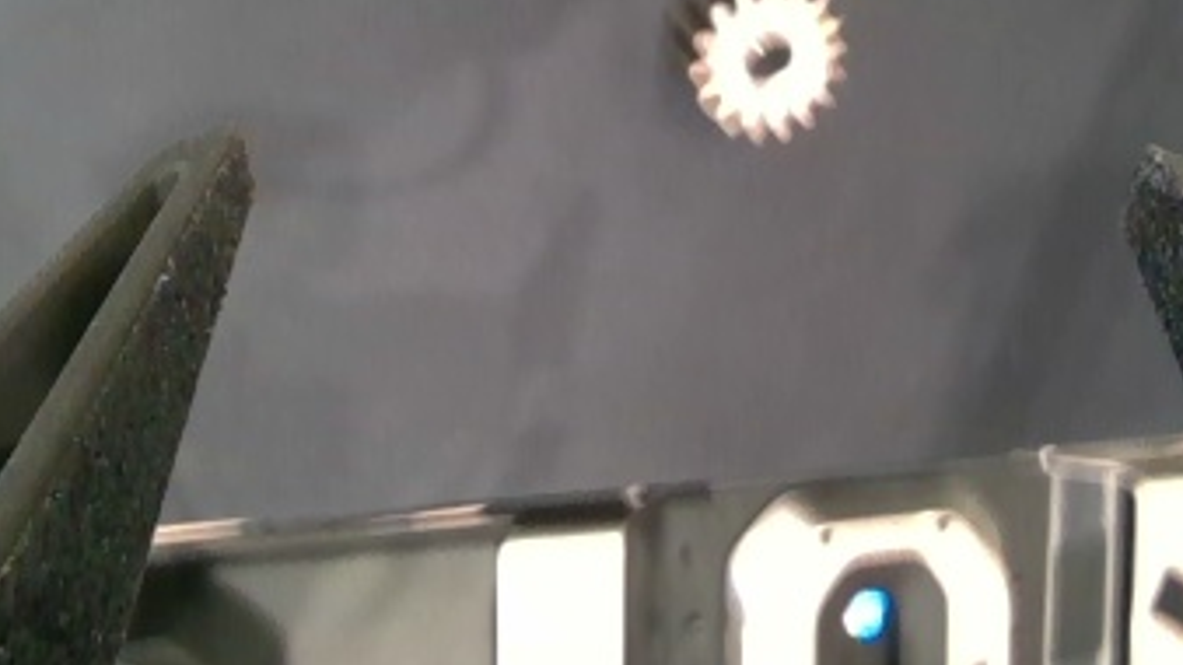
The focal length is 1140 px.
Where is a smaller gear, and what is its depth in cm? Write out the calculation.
Location: (771, 33)
Edges: (691, 59), (841, 59)
Span in pixels = 841 − 691 = 150 px
Real span ≈ 4.1 cm
Distance = focal length × real span / span in pixels = 1140 × 4.1 / 150 = 31.2 cm
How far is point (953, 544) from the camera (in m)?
0.523
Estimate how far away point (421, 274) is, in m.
0.334
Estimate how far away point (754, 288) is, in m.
0.366
